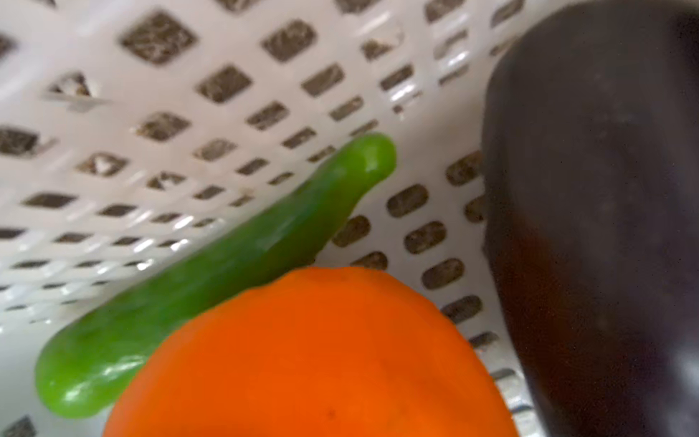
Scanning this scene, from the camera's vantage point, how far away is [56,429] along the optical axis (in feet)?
0.44

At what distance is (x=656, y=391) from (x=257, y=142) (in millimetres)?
69

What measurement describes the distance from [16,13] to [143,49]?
0.01m

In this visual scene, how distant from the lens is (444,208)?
11.8 cm

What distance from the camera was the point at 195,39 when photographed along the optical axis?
0.05 meters

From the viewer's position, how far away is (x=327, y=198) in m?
0.10

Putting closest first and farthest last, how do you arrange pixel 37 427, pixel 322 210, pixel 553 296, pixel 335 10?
pixel 335 10 → pixel 553 296 → pixel 322 210 → pixel 37 427

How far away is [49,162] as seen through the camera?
0.190 ft

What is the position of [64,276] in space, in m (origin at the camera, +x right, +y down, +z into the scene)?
(-0.059, 0.011, 0.096)

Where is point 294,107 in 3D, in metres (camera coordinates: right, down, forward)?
(-0.009, -0.016, 0.074)

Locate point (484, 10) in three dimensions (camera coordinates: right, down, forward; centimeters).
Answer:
(2.0, -2.9, 7.2)

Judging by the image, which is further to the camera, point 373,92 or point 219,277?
point 219,277

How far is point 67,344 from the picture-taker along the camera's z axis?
0.374 feet

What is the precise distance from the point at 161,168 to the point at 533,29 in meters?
0.06

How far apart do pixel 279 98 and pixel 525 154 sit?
0.04 metres

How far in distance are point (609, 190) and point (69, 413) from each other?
0.13 metres

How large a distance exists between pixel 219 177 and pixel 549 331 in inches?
2.36

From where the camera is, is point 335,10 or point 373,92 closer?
point 335,10

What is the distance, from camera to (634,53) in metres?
0.07

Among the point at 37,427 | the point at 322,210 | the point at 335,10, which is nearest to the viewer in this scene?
the point at 335,10

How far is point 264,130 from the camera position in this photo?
0.248ft

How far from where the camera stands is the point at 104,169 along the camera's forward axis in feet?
0.22

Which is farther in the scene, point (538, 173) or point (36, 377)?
point (36, 377)
